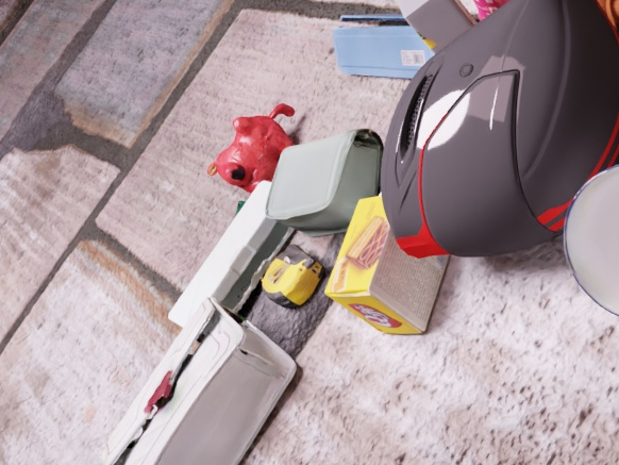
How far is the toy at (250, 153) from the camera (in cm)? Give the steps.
Endpoints: (281, 103), (236, 186)
Physical span: about 12.0 cm
Span in the image = sqrt((281 - 236)^2 + (186 - 103)^2) = 94 px
Focal length: about 980 px
Depth = focal length * physical span / span in the image = 980 * 12.0 / 94 = 125.1 cm
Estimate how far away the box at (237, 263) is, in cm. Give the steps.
Endpoints: (272, 183), (175, 324)
Physical span: about 19.6 cm
Span in the image = sqrt((272 - 175)^2 + (324 - 183)^2) = 171 px
Depth = focal length * physical span / span in the image = 980 * 19.6 / 171 = 112.3 cm
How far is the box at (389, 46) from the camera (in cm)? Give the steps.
Endpoints: (333, 43), (433, 48)
Physical span: about 11.9 cm
Span in the image = sqrt((433 - 333)^2 + (48 - 43)^2) = 100 px
Depth = focal length * physical span / span in the image = 980 * 11.9 / 100 = 116.6 cm
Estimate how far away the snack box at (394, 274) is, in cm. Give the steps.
Endpoints: (381, 197), (340, 305)
Physical span: about 10.7 cm
Span in the image = sqrt((381 - 340)^2 + (305 - 197)^2) = 116 px
Depth = focal length * physical span / span in the image = 980 * 10.7 / 116 = 90.4 cm
